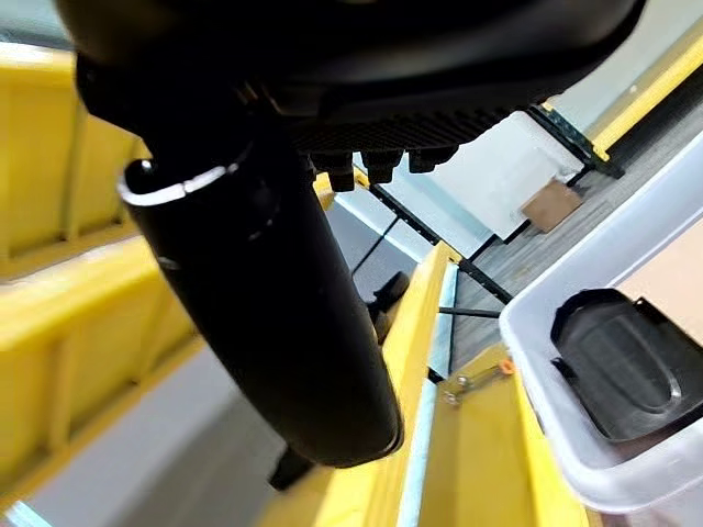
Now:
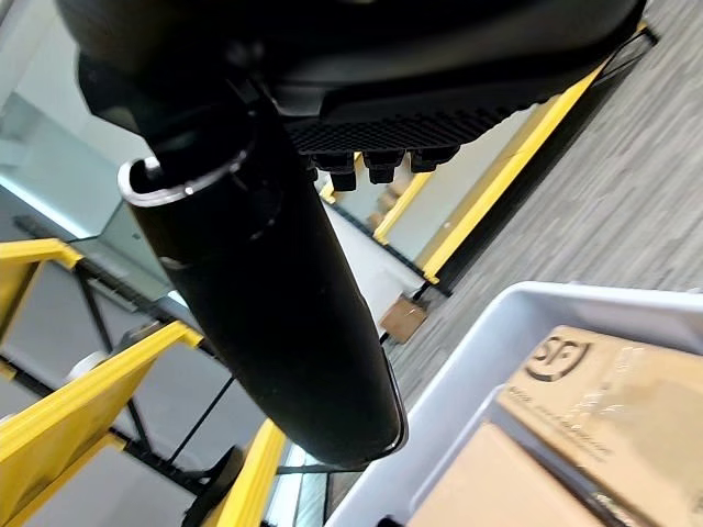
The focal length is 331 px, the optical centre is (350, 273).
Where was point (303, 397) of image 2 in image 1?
on the gripper
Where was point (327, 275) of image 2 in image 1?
on the gripper
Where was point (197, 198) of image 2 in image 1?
on the gripper
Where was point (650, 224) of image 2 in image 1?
out of view
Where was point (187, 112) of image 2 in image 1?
on the gripper
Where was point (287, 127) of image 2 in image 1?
on the gripper
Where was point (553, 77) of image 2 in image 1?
on the gripper
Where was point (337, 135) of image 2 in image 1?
on the gripper
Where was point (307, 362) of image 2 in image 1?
on the gripper
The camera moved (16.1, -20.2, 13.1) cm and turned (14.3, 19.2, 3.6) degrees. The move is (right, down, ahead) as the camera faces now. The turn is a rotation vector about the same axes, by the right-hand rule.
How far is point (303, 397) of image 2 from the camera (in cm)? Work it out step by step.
Match in image 1: it moves with the camera, so can't triangulate
Depth by eye ≈ 6.8 cm
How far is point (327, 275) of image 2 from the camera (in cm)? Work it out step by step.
Match in image 1: it moves with the camera, so can't triangulate
Depth by eye ≈ 6.0 cm
